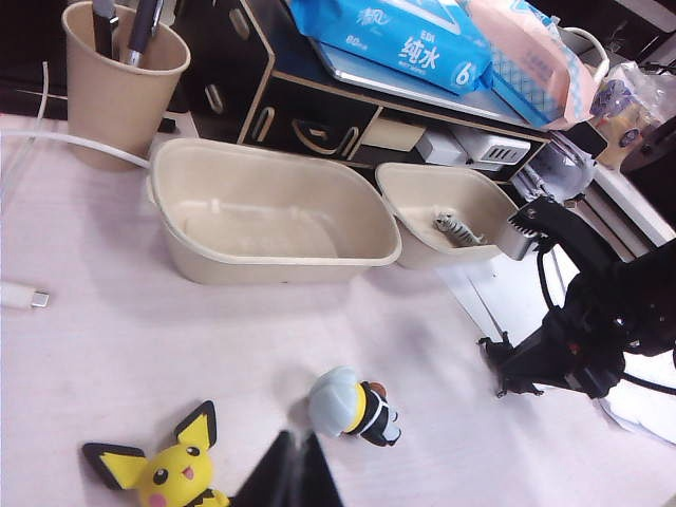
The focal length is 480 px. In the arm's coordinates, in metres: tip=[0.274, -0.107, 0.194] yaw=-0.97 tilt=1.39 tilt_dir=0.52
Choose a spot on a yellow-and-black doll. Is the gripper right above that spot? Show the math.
Yellow-and-black doll: at (174, 469)
Going straight down, the gripper lands: below the picture
Gap right in the picture ≈ -0.008 m
Gap up in the picture ≈ 0.053 m
Picture right, in the arm's axes = (cos(yaw), sin(yaw)) = (cos(-0.97), sin(-0.97)) = (0.565, -0.825)
Picture up, in the arm's axes = (-sin(yaw), cos(yaw)) = (0.825, 0.565)
Move = gap right × picture right + gap up × picture up = -0.008 × (0.565, -0.825) + 0.053 × (0.825, 0.565) = (0.039, 0.037) m
Target = tip + move = (0.274, -0.107) + (0.039, 0.037) = (0.313, -0.070) m
Distance to move = √(0.039² + 0.037²) = 0.054 m
Lined up (within 0.02 m)? 0.054 ≥ 0.02, so no
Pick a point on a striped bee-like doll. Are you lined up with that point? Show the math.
Striped bee-like doll: at (354, 404)
Going straight down, the gripper lands: below the picture
Gap right in the picture ≈ 0.077 m
Gap up in the picture ≈ 0.106 m
Picture right, in the arm's axes = (cos(yaw), sin(yaw)) = (cos(-0.97), sin(-0.97)) = (0.565, -0.825)
Picture up, in the arm's axes = (-sin(yaw), cos(yaw)) = (0.825, 0.565)
Move = gap right × picture right + gap up × picture up = 0.077 × (0.565, -0.825) + 0.106 × (0.825, 0.565) = (0.131, -0.004) m
Target = tip + move = (0.274, -0.107) + (0.131, -0.004) = (0.405, -0.111) m
Distance to move = √(0.131² + (-0.004)²) = 0.131 m
Lined up (within 0.02 m)? 0.131 ≥ 0.02, so no
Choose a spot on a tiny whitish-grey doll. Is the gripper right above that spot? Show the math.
Tiny whitish-grey doll: at (456, 226)
Going straight down, the gripper lands: below the picture
Gap right in the picture ≈ 0.202 m
Gap up in the picture ≈ 0.358 m
Picture right, in the arm's axes = (cos(yaw), sin(yaw)) = (cos(-0.97), sin(-0.97)) = (0.565, -0.825)
Picture up, in the arm's axes = (-sin(yaw), cos(yaw)) = (0.825, 0.565)
Move = gap right × picture right + gap up × picture up = 0.202 × (0.565, -0.825) + 0.358 × (0.825, 0.565) = (0.409, 0.036) m
Target = tip + move = (0.274, -0.107) + (0.409, 0.036) = (0.683, -0.071) m
Distance to move = √(0.409² + 0.036²) = 0.411 m
Lined up (within 0.02 m)? 0.411 ≥ 0.02, so no
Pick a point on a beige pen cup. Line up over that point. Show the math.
Beige pen cup: at (117, 95)
Going straight down, the gripper lands: below the picture
Gap right in the picture ≈ -0.111 m
Gap up in the picture ≈ 0.243 m
Picture right, in the arm's axes = (cos(yaw), sin(yaw)) = (cos(-0.97), sin(-0.97)) = (0.565, -0.825)
Picture up, in the arm's axes = (-sin(yaw), cos(yaw)) = (0.825, 0.565)
Move = gap right × picture right + gap up × picture up = -0.111 × (0.565, -0.825) + 0.243 × (0.825, 0.565) = (0.138, 0.229) m
Target = tip + move = (0.274, -0.107) + (0.138, 0.229) = (0.412, 0.122) m
Distance to move = √(0.138² + 0.229²) = 0.267 m
Lined up before moving (within 0.02 m)? 0.267 ≥ 0.02, so no
